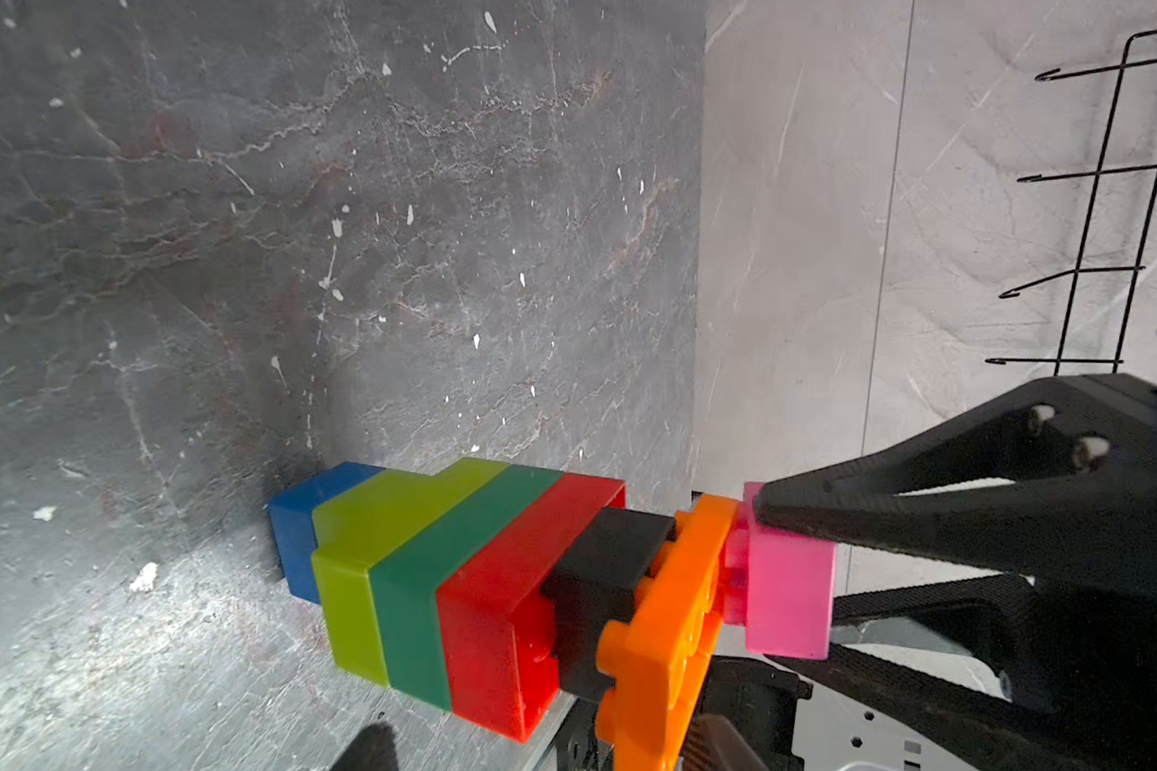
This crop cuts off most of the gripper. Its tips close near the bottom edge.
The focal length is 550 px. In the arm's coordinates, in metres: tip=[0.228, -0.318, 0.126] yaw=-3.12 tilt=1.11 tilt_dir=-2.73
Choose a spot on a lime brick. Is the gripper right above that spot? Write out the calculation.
Lime brick: pixel (356, 575)
Spot straight below the gripper: (176, 627)
Offset right in the image ≈ 0.009 m
Offset up in the image ≈ 0.020 m
Image right, in the arm's axes = (cos(yaw), sin(yaw)) = (cos(-3.12), sin(-3.12)) = (-1.000, -0.022)
Image up, in the arm's axes = (-sin(yaw), cos(yaw)) = (0.022, -1.000)
Move = offset right * image right + offset up * image up = 0.009 * (-1.000, -0.022) + 0.020 * (0.022, -1.000) = (-0.009, -0.020) m
Target = tip + move = (0.228, -0.318) + (-0.009, -0.020) = (0.219, -0.338) m
Length of the move = sqrt((-0.009)^2 + (-0.020)^2) = 0.022 m
Lined up (within 0.02 m)? 0.022 >= 0.02, so no
